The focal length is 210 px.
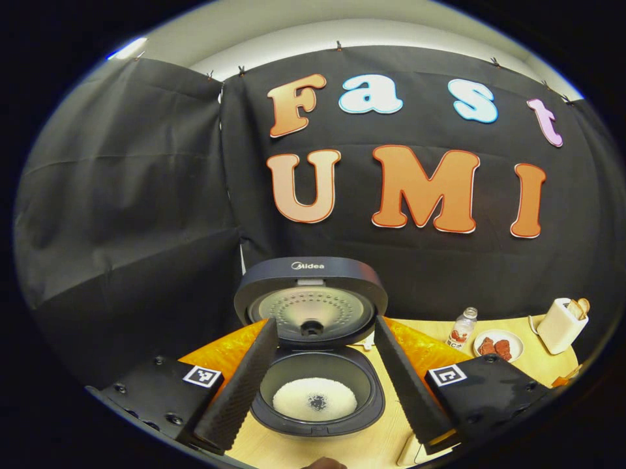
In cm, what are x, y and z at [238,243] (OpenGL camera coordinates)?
(-38.4, -5.4, -102.1)

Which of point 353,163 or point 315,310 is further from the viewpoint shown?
point 353,163

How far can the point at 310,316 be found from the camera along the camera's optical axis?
1.088 feet

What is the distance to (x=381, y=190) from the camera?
0.648 meters

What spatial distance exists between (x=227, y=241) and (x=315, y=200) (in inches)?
19.22

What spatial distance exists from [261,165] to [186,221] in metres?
0.436

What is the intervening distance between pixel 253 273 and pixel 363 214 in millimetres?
528

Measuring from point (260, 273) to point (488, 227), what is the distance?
0.672 meters

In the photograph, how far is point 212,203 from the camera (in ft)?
2.819

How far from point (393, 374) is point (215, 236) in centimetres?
92.4

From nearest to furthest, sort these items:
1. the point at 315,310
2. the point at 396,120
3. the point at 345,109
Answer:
the point at 315,310 < the point at 396,120 < the point at 345,109

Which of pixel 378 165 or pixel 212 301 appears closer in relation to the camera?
pixel 378 165

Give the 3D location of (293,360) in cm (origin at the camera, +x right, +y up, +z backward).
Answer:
(-4.4, -29.1, -35.1)

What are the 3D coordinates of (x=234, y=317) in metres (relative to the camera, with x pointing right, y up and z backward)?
(-0.440, -0.519, -1.014)

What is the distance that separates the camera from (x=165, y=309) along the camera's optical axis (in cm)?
59.3

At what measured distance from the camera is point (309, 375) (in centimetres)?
36.3

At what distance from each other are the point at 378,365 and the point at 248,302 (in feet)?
1.320

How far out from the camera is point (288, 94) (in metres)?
0.714

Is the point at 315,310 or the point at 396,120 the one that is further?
the point at 396,120

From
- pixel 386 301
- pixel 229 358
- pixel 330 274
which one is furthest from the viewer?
pixel 386 301

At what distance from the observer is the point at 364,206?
693 mm

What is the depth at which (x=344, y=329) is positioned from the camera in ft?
1.148

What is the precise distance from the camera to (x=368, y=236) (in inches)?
28.16
